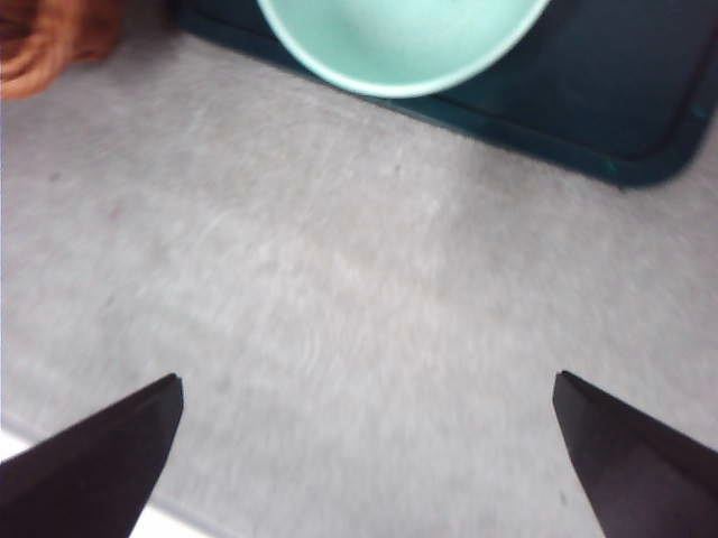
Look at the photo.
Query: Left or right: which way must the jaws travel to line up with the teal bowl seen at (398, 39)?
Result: right
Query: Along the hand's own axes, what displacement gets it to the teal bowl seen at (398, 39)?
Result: 14 millimetres to the right; 86 millimetres up; 155 millimetres forward
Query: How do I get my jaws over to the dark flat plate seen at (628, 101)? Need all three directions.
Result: 113 millimetres to the right; 60 millimetres up; 129 millimetres forward
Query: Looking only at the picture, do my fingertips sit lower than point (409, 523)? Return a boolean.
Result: false
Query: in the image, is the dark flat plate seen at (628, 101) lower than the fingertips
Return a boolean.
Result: false
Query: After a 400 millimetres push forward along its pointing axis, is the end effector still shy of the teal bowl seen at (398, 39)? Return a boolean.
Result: false
